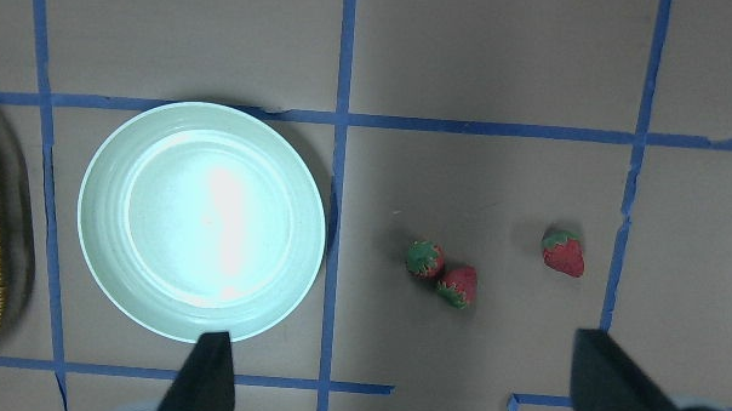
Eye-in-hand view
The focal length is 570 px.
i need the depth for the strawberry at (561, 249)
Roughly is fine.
Estimated at 0.44 m.
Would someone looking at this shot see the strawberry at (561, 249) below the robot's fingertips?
No.
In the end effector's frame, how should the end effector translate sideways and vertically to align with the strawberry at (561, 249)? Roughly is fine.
Shift 0.14 m to the right and 0.05 m down.
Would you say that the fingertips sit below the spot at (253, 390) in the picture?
No.
